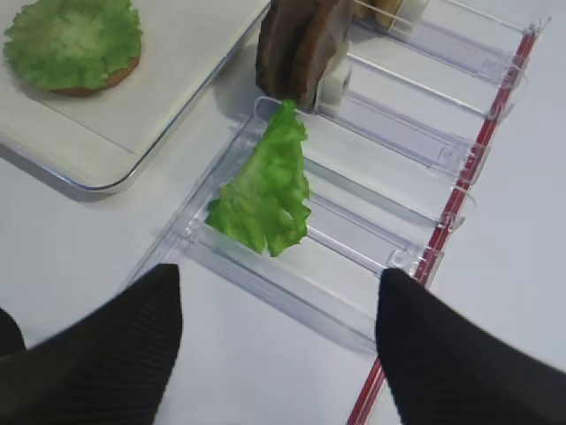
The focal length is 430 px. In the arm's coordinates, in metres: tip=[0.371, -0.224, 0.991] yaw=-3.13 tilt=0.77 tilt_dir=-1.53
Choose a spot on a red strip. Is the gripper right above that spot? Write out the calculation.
Red strip: pixel (374, 382)
Going straight down, the gripper lands at: (288, 341)
Offset right in the image: about 0.057 m
Offset up in the image: about -0.025 m
Image right, in the arm's axes = (cos(yaw), sin(yaw)) = (cos(-3.13), sin(-3.13)) = (-1.000, -0.012)
Image up, in the arm's axes = (-sin(yaw), cos(yaw)) = (0.012, -1.000)
Move = offset right * image right + offset up * image up = 0.057 * (-1.000, -0.012) + (-0.025) * (0.012, -1.000) = (-0.057, 0.024) m
New position = tip + move = (0.371, -0.224) + (-0.057, 0.024) = (0.314, -0.200) m
Length of the move = sqrt((-0.057)^2 + 0.024^2) = 0.062 m
Lined up (within 0.02 m)? 0.062 >= 0.02, so no
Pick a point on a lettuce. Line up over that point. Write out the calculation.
Lettuce: pixel (260, 212)
Going straight down, the gripper lands at: (288, 341)
Offset right in the image: about -0.018 m
Offset up in the image: about 0.077 m
Image right, in the arm's axes = (cos(yaw), sin(yaw)) = (cos(-3.13), sin(-3.13)) = (-1.000, -0.012)
Image up, in the arm's axes = (-sin(yaw), cos(yaw)) = (0.012, -1.000)
Move = offset right * image right + offset up * image up = -0.018 * (-1.000, -0.012) + 0.077 * (0.012, -1.000) = (0.019, -0.077) m
New position = tip + move = (0.371, -0.224) + (0.019, -0.077) = (0.390, -0.301) m
Length of the move = sqrt(0.019^2 + (-0.077)^2) = 0.079 m
Lined up to begin with (within 0.02 m)? 0.079 >= 0.02, so no
